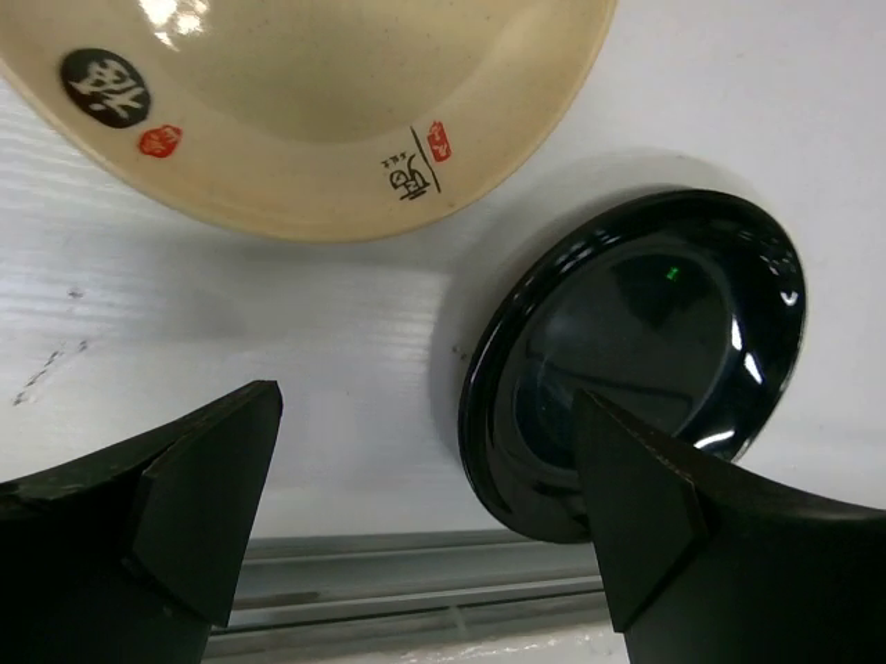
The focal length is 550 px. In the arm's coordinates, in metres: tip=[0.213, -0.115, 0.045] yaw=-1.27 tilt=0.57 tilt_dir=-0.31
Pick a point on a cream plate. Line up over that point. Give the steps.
Cream plate: pixel (319, 121)
Spot straight below the gripper: (388, 345)
Error right in the image: about -0.018 m
Error up in the image: about 0.070 m
Image right, in the arm's axes = (cos(yaw), sin(yaw)) = (cos(-1.27), sin(-1.27)) = (0.296, -0.955)
Image up, in the arm's axes = (-sin(yaw), cos(yaw)) = (0.955, 0.296)
Move = error right * image right + error up * image up = -0.018 * (0.296, -0.955) + 0.070 * (0.955, 0.296) = (0.062, 0.038) m
Goal = tip + move = (0.213, -0.115) + (0.062, 0.038) = (0.275, -0.077) m
Distance to move = sqrt(0.062^2 + 0.038^2) = 0.073 m
Lined up already (within 0.02 m)? 0.073 >= 0.02, so no
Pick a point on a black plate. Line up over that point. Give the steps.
Black plate: pixel (666, 307)
Spot straight below the gripper: (388, 345)
Error right in the image: about 0.107 m
Error up in the image: about 0.001 m
Image right, in the arm's axes = (cos(yaw), sin(yaw)) = (cos(-1.27), sin(-1.27)) = (0.296, -0.955)
Image up, in the arm's axes = (-sin(yaw), cos(yaw)) = (0.955, 0.296)
Move = error right * image right + error up * image up = 0.107 * (0.296, -0.955) + 0.001 * (0.955, 0.296) = (0.033, -0.102) m
Goal = tip + move = (0.213, -0.115) + (0.033, -0.102) = (0.246, -0.217) m
Distance to move = sqrt(0.033^2 + (-0.102)^2) = 0.107 m
Lined up already (within 0.02 m)? 0.107 >= 0.02, so no
